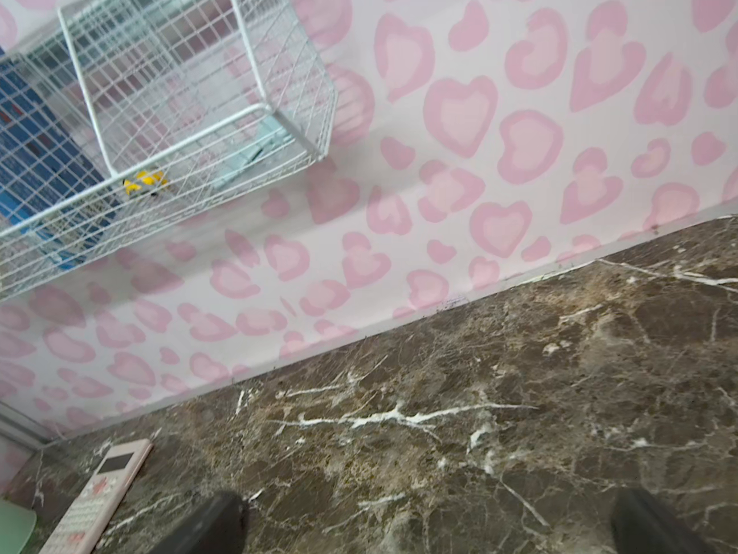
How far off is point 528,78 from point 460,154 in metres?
0.092

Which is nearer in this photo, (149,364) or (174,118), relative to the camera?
(174,118)

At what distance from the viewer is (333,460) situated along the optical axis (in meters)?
0.397

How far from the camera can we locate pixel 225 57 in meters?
0.380

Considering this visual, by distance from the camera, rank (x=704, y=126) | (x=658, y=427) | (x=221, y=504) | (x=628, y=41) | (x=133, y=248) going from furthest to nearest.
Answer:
(x=133, y=248) > (x=704, y=126) > (x=628, y=41) > (x=658, y=427) > (x=221, y=504)

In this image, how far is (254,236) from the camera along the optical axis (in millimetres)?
501

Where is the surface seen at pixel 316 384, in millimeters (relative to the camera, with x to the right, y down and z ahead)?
(-63, 128, 497)

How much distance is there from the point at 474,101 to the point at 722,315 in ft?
0.945

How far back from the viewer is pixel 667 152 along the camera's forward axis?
36.8 cm

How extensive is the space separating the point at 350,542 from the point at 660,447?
0.258 m

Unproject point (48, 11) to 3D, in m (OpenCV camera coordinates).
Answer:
(-0.279, -0.217, 0.394)

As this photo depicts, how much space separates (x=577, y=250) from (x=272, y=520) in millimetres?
437

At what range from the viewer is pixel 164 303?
1.914 ft

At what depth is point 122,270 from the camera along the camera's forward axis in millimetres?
560

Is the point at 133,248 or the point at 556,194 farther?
the point at 133,248

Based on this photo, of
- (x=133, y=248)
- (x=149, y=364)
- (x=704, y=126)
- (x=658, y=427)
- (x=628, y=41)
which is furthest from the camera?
(x=149, y=364)

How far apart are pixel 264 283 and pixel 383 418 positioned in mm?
243

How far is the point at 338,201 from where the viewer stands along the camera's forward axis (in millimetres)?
458

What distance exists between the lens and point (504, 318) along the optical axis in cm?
41.1

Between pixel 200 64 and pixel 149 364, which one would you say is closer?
pixel 200 64

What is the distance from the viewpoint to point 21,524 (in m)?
0.581

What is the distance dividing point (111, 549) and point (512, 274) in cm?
56.1

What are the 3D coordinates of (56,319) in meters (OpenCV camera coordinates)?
(-0.448, 0.060, 0.628)
